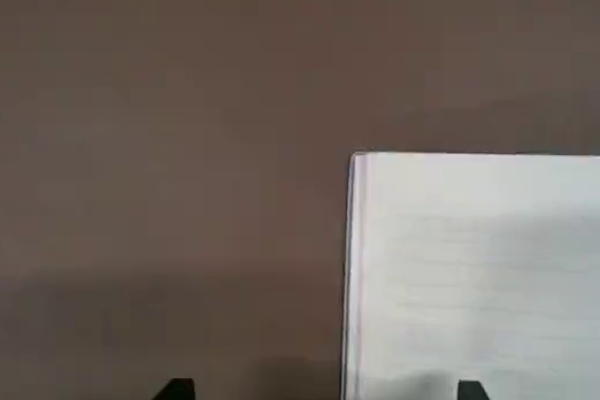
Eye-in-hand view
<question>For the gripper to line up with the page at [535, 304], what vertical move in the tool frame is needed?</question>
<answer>2.5 centimetres up</answer>
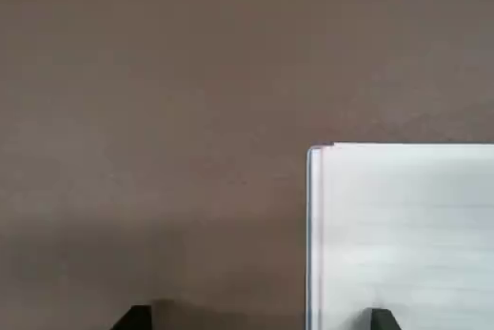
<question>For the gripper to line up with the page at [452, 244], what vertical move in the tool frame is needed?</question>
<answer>3.1 centimetres up</answer>
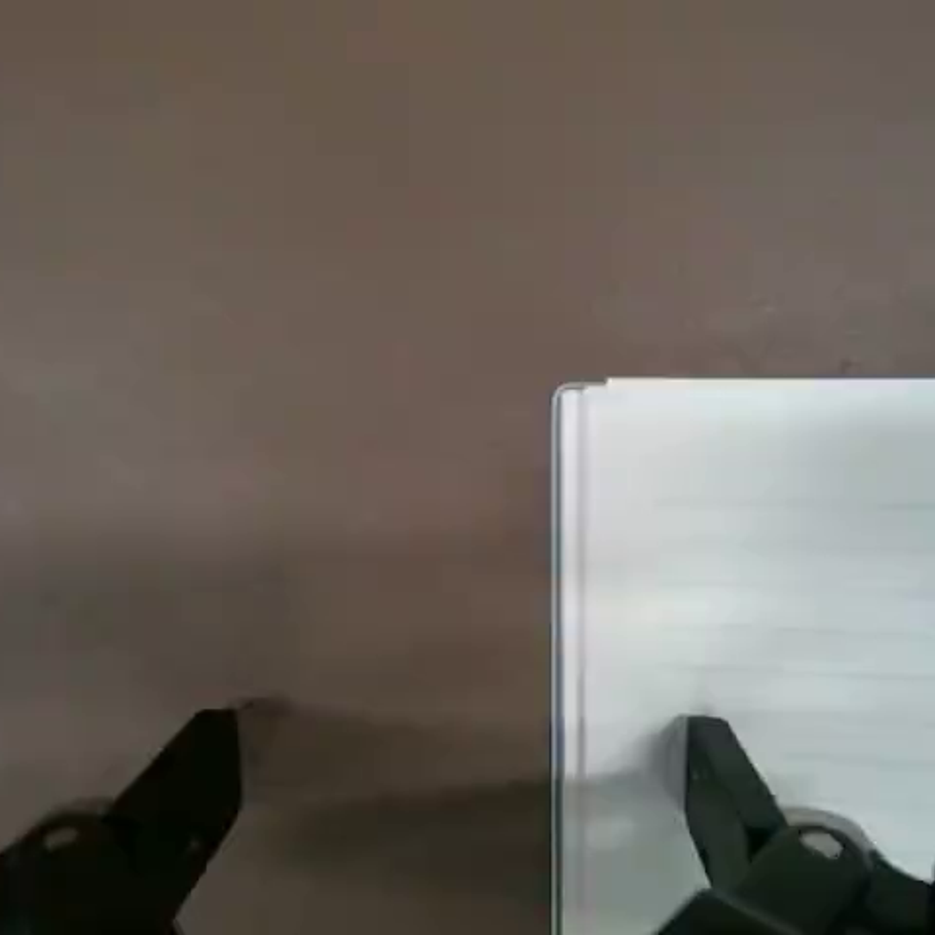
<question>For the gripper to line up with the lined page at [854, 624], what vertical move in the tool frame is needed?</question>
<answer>2.4 centimetres up</answer>
